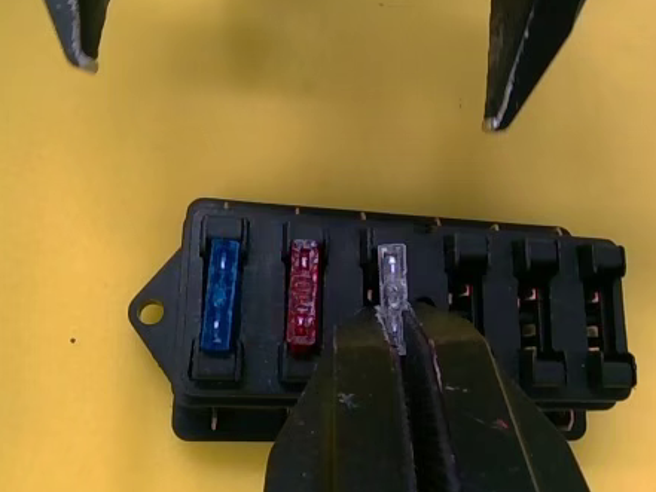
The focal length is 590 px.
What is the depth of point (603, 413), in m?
0.14
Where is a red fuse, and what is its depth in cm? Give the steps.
Position in the image: (304, 295)
Opposite edges: (301, 353), (306, 240)
Size in the image = √((306 − 301)² + (353 − 240)²) = 113 px
True size ≈ 2.1 cm
Distance = focal length × true size ÷ size in the image = 590 × 2.1 ÷ 113 = 11.0 cm
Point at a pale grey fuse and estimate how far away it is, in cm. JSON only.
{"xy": [391, 277], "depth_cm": 10.9}
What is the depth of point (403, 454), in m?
0.06
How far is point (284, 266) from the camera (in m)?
0.12
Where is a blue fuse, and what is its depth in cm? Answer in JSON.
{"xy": [220, 303], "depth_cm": 10.7}
